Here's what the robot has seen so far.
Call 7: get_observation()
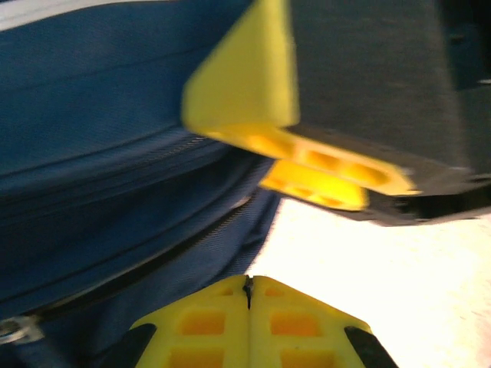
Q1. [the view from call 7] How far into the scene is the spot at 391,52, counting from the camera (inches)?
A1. approximately 2.7 inches

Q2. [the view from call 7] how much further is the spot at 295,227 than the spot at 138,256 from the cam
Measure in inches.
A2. approximately 5.5 inches

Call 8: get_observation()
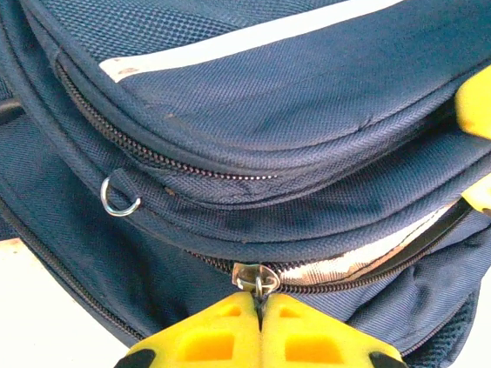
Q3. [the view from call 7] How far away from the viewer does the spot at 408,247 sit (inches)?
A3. approximately 11.6 inches

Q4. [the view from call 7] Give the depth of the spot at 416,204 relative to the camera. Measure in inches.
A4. approximately 4.4 inches

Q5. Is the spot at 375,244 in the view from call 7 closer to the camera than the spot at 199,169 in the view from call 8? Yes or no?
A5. no

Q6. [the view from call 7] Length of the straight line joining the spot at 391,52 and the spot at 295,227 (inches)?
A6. approximately 7.5 inches

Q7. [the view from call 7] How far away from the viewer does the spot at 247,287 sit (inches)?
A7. approximately 3.2 inches

